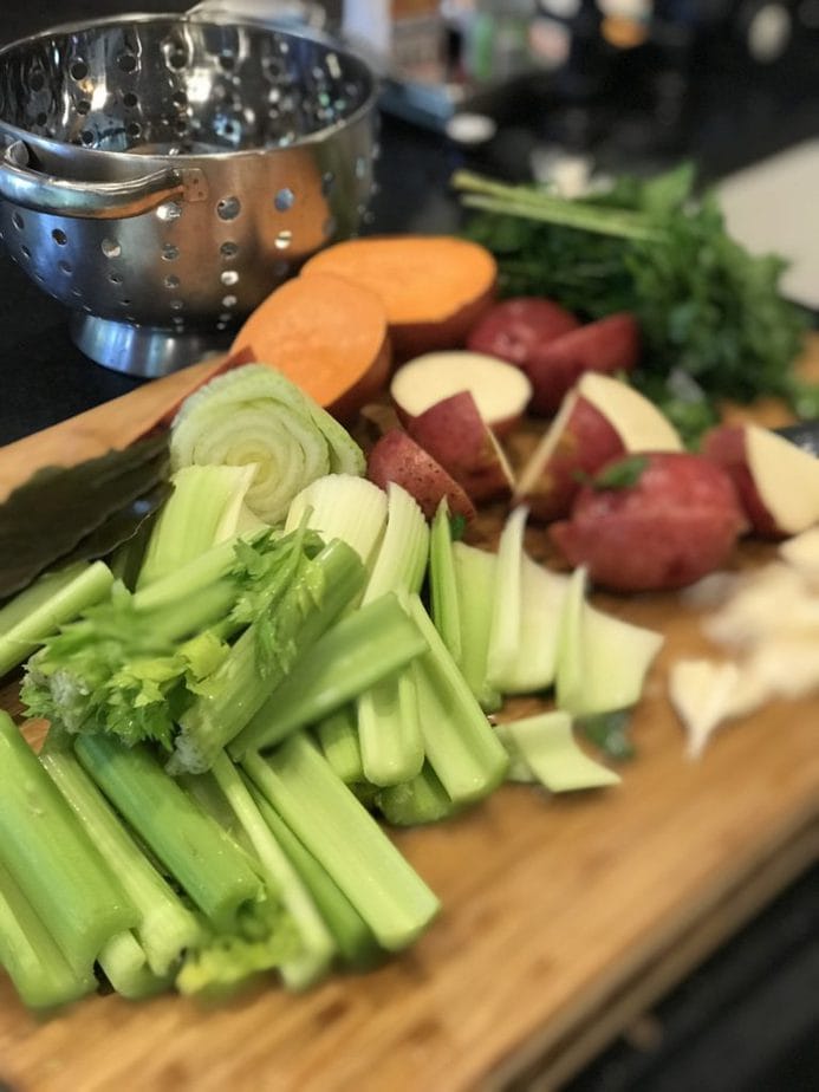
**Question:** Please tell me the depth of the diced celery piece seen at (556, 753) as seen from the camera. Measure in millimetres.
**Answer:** ~531 mm

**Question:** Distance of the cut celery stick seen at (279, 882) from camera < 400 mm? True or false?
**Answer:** False

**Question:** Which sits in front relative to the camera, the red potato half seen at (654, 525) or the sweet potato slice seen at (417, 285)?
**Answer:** The red potato half

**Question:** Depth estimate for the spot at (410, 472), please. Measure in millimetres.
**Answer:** ~584 mm

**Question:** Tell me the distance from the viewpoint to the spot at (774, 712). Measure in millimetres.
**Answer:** ~556 mm

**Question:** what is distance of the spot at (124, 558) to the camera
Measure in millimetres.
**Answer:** ~555 mm

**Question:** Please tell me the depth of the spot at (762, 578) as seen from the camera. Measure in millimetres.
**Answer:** ~603 mm

